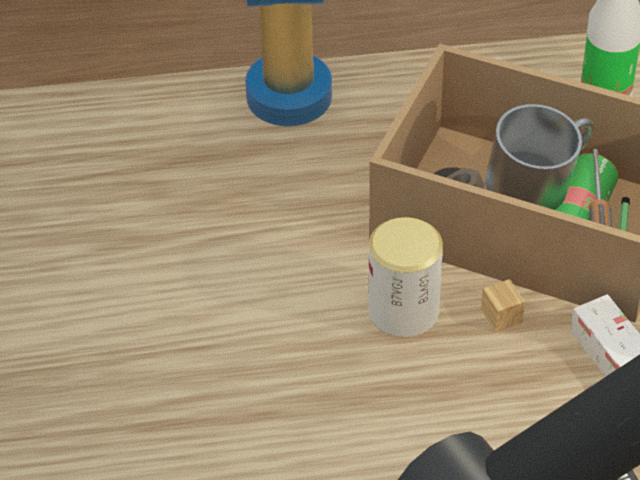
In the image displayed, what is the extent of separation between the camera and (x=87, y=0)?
10.337 feet

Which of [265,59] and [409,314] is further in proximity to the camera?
[265,59]

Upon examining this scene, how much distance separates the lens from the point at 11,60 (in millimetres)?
3044

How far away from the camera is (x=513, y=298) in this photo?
1.774m

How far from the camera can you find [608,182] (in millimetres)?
1869

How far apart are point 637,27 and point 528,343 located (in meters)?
0.382

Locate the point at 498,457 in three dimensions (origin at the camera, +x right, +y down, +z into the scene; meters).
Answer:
(0.135, 0.165, 1.307)

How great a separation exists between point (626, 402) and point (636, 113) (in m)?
0.637

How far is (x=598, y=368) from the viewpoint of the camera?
1.756 metres

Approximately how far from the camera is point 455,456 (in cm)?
131.0

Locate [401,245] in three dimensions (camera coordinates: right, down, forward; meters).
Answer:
(0.081, 0.005, 1.725)

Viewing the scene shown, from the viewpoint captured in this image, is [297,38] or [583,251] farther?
[297,38]

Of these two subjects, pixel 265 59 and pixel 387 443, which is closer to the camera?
pixel 387 443

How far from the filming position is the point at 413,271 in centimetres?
170.7

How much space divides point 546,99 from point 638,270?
0.252 m

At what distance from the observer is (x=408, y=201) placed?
5.939ft

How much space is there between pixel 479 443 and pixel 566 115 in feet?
1.904
